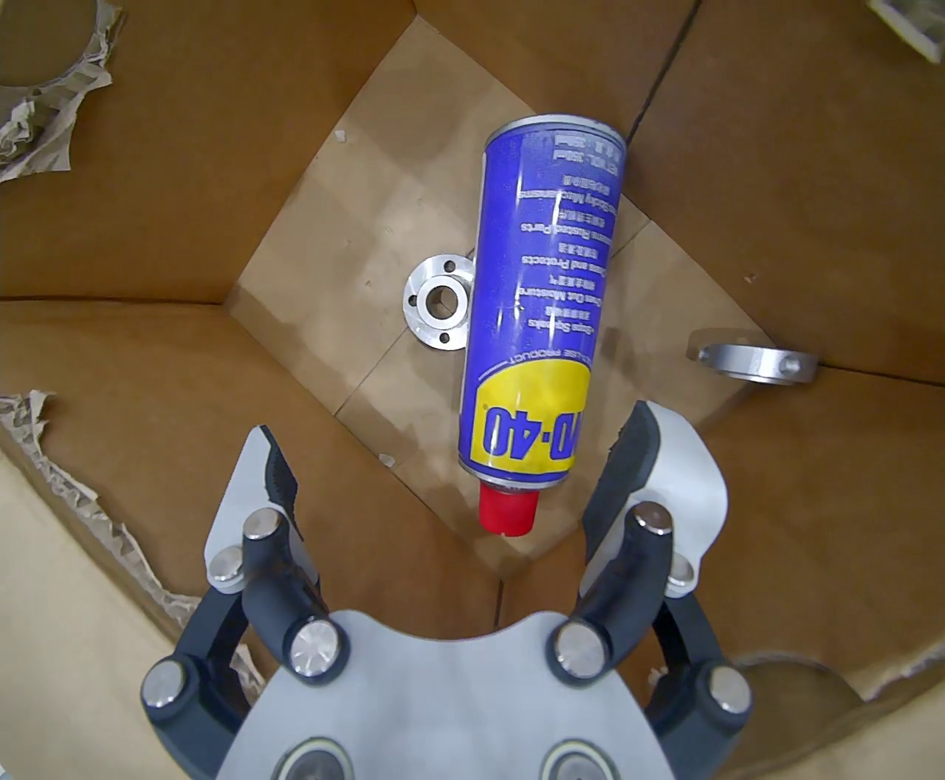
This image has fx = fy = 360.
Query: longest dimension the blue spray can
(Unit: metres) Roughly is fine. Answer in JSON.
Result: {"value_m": 0.20}
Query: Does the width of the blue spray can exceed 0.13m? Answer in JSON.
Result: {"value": false}
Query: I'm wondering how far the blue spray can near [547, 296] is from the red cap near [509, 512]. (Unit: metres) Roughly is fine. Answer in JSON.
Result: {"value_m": 0.11}
